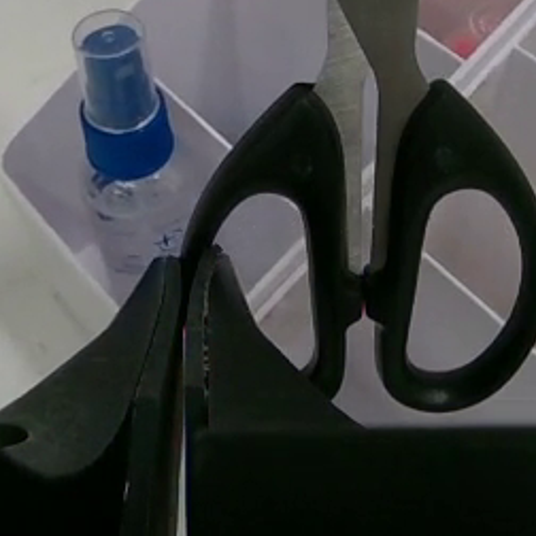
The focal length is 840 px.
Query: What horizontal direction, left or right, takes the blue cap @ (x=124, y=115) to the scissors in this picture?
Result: right
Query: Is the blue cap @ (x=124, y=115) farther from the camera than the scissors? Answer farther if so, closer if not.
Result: farther
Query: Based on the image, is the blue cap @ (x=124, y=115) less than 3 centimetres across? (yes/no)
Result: yes
